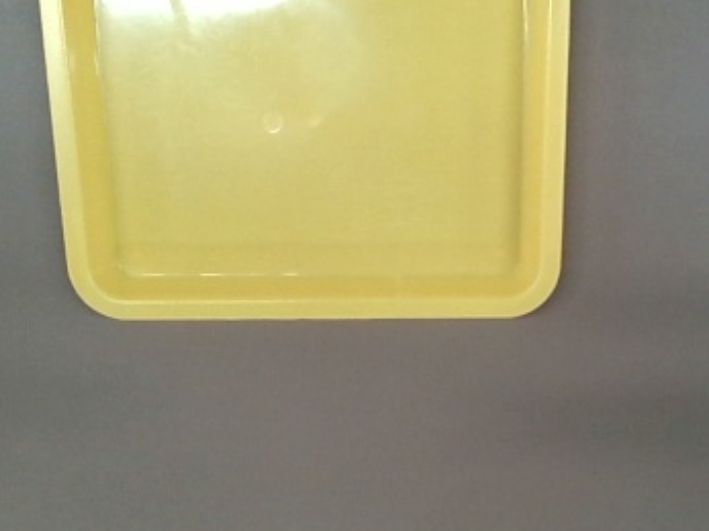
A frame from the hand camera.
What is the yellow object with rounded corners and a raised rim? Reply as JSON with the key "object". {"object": "tray"}
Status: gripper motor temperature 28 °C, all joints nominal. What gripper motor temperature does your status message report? 28 °C
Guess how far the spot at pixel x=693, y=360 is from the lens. 55.7 centimeters
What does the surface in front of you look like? It is a plain, smooth grey surface.
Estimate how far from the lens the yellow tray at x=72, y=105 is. 53.6 centimeters
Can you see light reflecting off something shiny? Yes, there is a bright reflection near the top of the view.
